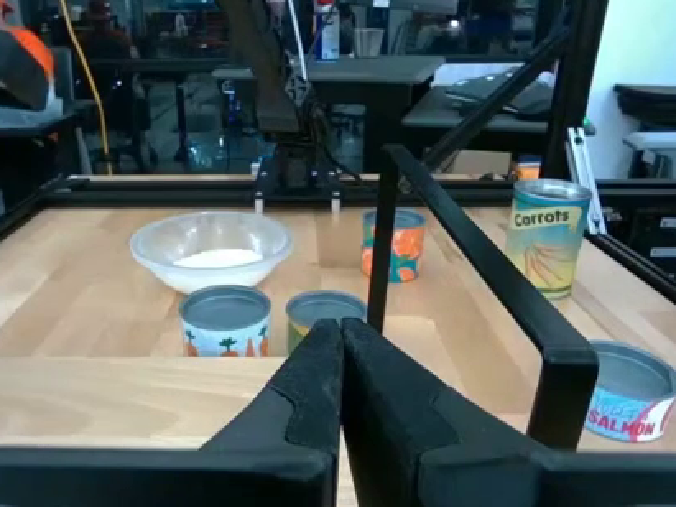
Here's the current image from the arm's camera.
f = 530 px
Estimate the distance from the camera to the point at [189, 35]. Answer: 3.29 m
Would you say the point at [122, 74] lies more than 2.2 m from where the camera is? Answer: yep
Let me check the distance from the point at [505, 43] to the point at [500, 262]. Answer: 3.80 m
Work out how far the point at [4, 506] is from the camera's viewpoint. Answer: 0.03 m
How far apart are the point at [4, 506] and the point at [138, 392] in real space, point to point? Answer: 0.28 m
